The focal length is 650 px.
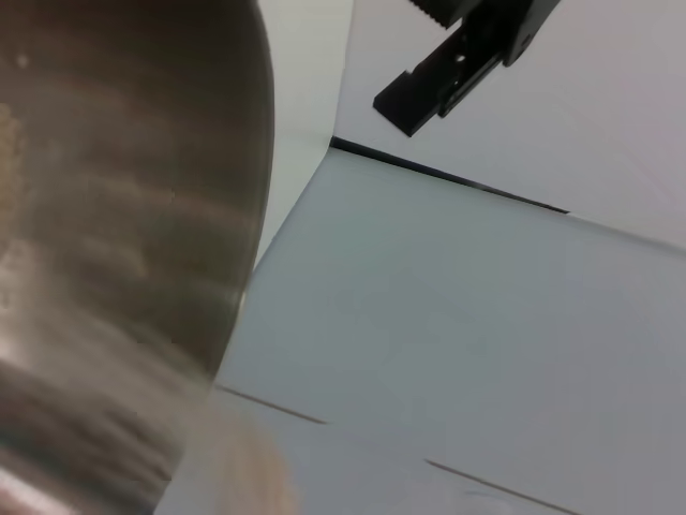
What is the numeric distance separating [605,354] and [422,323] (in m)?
0.18

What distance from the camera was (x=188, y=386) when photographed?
28.4 centimetres

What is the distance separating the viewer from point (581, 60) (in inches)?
27.14

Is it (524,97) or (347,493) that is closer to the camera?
(347,493)

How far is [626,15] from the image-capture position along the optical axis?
64.8 centimetres

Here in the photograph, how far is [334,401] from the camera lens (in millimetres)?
568

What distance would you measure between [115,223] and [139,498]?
0.11m

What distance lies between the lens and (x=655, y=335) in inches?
26.95

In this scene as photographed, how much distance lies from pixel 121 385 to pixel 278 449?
0.28 m

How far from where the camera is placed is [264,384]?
0.57m

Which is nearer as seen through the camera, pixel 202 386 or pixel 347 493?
pixel 202 386

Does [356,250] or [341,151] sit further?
[341,151]

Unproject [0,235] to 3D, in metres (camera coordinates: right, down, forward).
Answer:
(-0.133, -0.009, 0.249)

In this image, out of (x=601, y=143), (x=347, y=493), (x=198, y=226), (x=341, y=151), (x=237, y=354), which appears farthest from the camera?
(x=341, y=151)

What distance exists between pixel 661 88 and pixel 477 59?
542mm

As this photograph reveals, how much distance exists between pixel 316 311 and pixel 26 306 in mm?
398

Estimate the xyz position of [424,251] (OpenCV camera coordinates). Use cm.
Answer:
(8.4, -0.8, 72.9)

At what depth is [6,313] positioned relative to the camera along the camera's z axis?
0.25 metres

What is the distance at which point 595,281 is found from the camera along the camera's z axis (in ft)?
2.40

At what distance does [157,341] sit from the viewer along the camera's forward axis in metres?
0.28

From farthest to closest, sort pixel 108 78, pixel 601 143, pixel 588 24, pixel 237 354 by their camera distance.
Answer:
pixel 601 143
pixel 588 24
pixel 237 354
pixel 108 78

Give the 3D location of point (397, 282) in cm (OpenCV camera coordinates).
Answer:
(5.0, 2.5, 68.7)

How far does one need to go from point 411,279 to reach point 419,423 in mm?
177
